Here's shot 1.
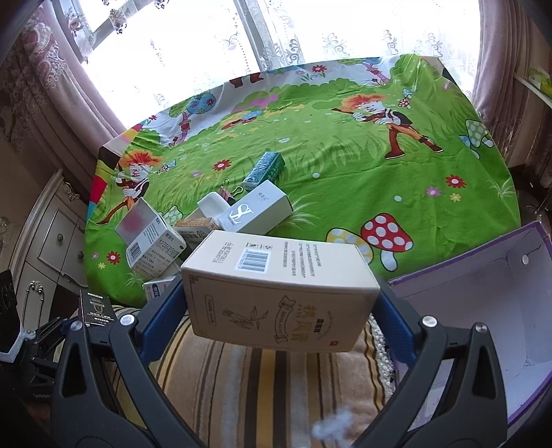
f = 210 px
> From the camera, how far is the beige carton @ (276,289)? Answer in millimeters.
88 millimetres
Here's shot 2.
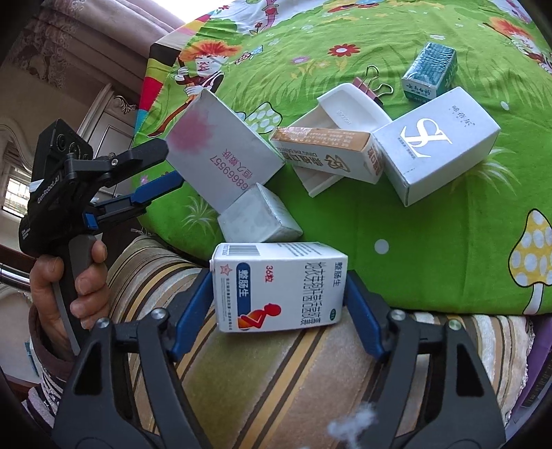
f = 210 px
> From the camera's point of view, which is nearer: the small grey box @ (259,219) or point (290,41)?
The small grey box @ (259,219)
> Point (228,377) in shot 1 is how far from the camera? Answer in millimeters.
115 millimetres
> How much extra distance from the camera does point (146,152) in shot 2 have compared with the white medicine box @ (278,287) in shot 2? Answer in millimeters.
26 millimetres
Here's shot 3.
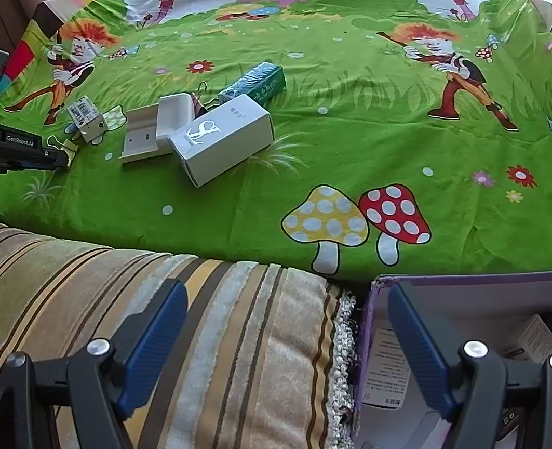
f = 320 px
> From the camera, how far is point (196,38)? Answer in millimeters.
434 millimetres
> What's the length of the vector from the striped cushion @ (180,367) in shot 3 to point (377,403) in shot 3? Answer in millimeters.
176 millimetres
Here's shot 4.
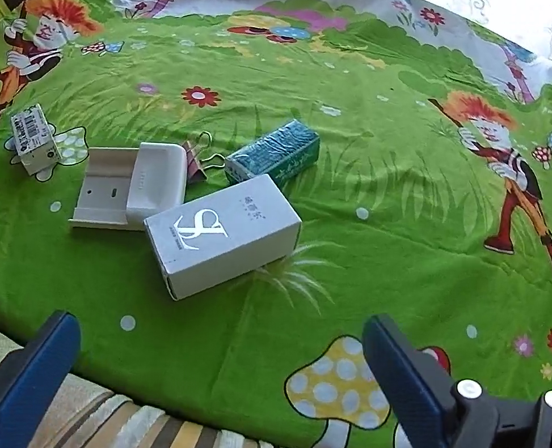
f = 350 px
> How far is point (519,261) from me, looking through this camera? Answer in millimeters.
252 millimetres
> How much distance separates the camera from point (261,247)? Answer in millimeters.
201 millimetres
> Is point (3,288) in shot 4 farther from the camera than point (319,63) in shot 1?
No
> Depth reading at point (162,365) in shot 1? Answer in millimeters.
124 millimetres
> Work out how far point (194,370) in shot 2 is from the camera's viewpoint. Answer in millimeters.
96 millimetres
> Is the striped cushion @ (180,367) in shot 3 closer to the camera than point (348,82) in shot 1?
Yes
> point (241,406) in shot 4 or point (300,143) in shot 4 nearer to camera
Point (241,406) in shot 4
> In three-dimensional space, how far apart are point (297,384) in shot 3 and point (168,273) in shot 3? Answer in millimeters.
99 millimetres
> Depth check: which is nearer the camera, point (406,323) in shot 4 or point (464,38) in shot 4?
Point (406,323) in shot 4
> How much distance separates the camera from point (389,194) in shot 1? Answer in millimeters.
252 millimetres
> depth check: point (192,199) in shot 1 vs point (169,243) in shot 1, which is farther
Point (192,199) in shot 1
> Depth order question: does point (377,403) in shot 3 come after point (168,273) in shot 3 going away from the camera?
Yes
